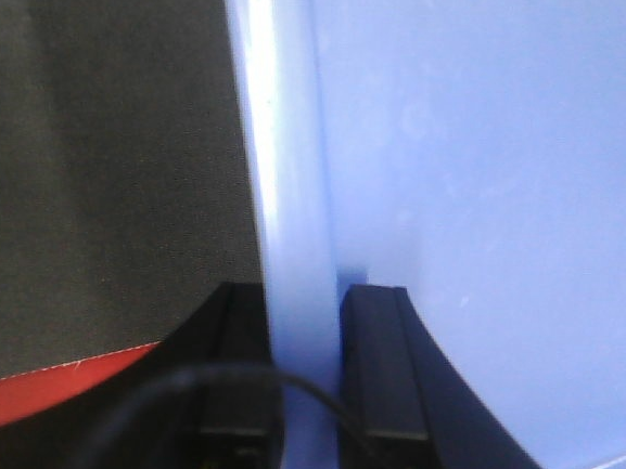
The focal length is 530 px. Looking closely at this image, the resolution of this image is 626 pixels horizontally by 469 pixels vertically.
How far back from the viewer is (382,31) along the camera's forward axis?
0.132 meters

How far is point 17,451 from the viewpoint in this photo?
0.205 feet

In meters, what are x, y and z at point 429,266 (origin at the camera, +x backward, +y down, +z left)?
(-0.153, 0.009, -0.032)

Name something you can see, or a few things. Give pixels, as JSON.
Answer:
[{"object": "thin dark cable", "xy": [304, 388]}]

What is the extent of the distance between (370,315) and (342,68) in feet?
0.209

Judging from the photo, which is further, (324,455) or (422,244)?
(422,244)

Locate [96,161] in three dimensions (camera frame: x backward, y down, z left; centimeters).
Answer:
(-29.9, -4.1, 12.1)

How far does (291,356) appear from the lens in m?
0.095

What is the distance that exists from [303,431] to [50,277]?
0.805 ft

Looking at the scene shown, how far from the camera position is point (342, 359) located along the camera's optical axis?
0.097 m

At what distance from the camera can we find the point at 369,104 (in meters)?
0.135

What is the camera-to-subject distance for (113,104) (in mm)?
295

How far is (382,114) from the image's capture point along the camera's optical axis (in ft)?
0.449

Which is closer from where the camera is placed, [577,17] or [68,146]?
[577,17]

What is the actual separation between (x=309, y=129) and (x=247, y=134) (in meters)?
0.011

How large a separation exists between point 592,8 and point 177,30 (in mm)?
211

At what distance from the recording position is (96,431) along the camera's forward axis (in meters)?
0.067

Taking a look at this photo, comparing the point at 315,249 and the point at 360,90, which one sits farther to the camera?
the point at 360,90
